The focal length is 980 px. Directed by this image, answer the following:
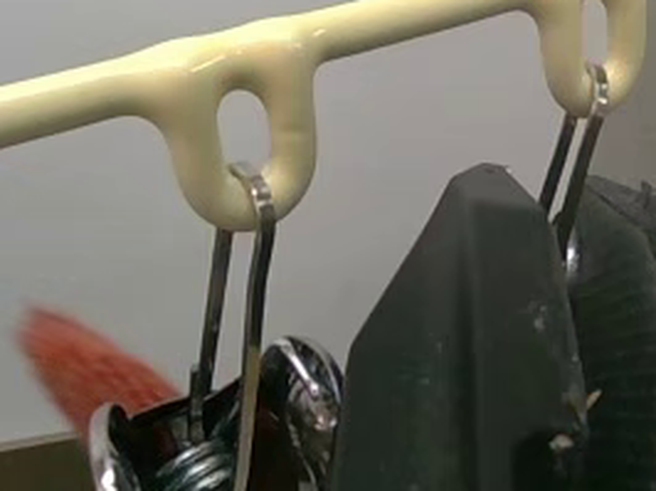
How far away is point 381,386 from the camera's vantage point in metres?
0.072

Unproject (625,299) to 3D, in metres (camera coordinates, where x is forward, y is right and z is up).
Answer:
(0.075, 0.023, -0.004)

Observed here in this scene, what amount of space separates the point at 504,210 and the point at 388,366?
0.017 meters

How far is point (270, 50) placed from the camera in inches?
3.64

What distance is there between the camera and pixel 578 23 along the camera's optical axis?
97mm

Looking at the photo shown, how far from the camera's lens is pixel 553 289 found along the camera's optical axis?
7.2 centimetres

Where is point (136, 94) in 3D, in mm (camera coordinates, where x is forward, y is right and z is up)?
(89, -17, 14)

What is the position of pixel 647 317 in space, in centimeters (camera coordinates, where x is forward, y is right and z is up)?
(7.1, 2.4, -0.5)

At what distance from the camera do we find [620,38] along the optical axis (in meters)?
0.102

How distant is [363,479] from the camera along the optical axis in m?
0.067

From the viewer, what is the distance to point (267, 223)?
0.100m

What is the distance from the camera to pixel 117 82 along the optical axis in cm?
8.8

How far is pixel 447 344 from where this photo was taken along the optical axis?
0.070 metres
